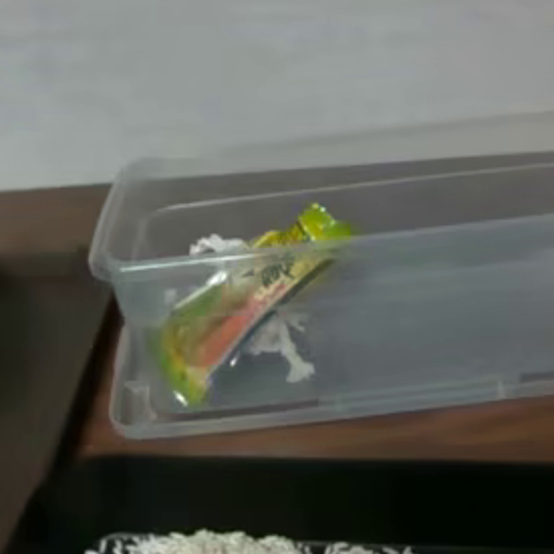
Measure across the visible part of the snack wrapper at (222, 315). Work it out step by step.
Actual span ~ 13.2 cm
Edge pixels: (165, 378), (322, 208)
Span in the image = sqrt((322 - 165)**2 + (378 - 208)**2) = 231 px
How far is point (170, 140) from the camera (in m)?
0.601
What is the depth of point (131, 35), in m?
0.554
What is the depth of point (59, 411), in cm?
35.1
